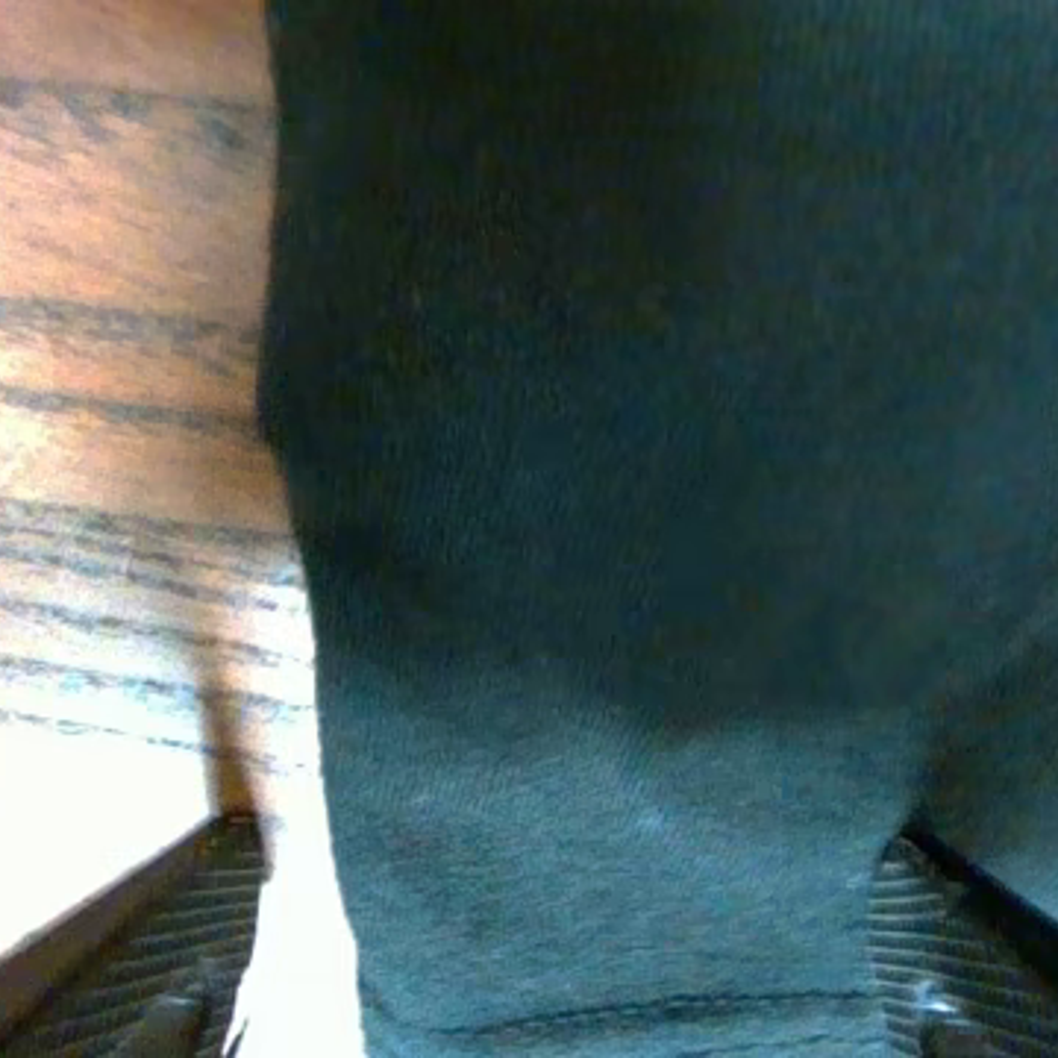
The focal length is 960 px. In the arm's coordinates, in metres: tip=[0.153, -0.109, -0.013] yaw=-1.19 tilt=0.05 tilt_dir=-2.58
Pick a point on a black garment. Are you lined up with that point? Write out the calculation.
Black garment: pixel (886, 368)
Spot straight below the gripper: (566, 858)
Error right in the picture ≈ 0.023 m
Error up in the picture ≈ 0.052 m
Picture right, in the arm's axes = (cos(yaw), sin(yaw)) = (cos(-1.19), sin(-1.19)) = (0.372, -0.928)
Picture up, in the arm's axes = (-sin(yaw), cos(yaw)) = (0.928, 0.372)
Move = error right * picture right + error up * picture up = 0.023 * (0.372, -0.928) + 0.052 * (0.928, 0.372) = (0.057, -0.002) m
New position = tip + move = (0.153, -0.109) + (0.057, -0.002) = (0.210, -0.111) m
Distance to move = sqrt(0.057^2 + (-0.002)^2) = 0.057 m
Lined up (within 0.02 m)? 0.057 >= 0.02, so no
